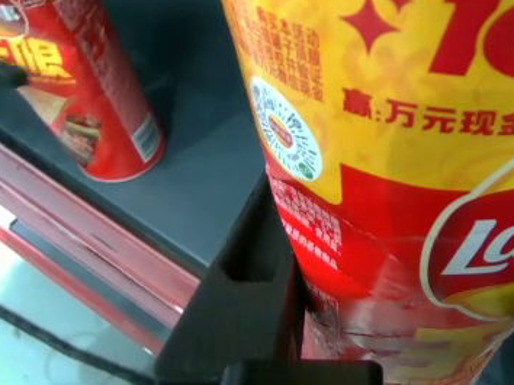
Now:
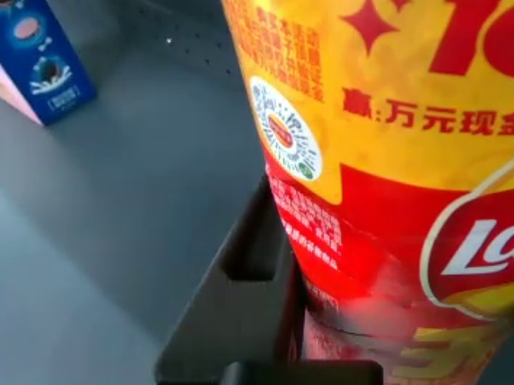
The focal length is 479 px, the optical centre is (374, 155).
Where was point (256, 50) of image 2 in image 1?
on the gripper
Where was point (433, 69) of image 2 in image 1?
on the gripper
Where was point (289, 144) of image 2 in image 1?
on the gripper
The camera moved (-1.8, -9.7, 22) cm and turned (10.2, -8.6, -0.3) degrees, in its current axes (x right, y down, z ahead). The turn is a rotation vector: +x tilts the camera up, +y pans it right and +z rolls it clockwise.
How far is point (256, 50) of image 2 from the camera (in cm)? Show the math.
Same point in image 1: it moves with the camera, so can't triangulate
Depth by eye ≈ 5.4 cm
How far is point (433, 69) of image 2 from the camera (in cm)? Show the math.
Same point in image 1: it moves with the camera, so can't triangulate
Depth by eye ≈ 4.5 cm
